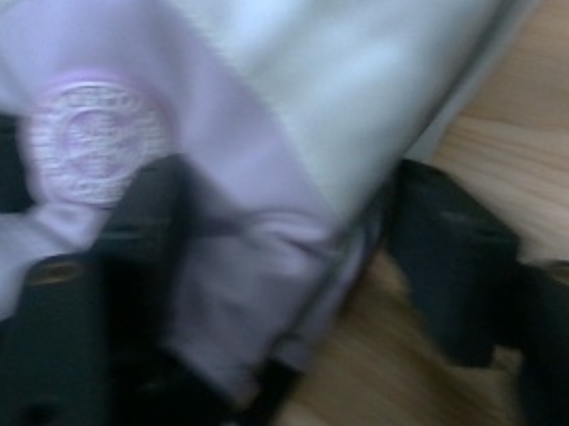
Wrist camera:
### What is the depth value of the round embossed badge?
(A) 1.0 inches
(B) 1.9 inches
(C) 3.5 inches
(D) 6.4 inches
(C) 3.5 inches

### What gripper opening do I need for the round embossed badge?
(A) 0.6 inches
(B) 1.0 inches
(B) 1.0 inches

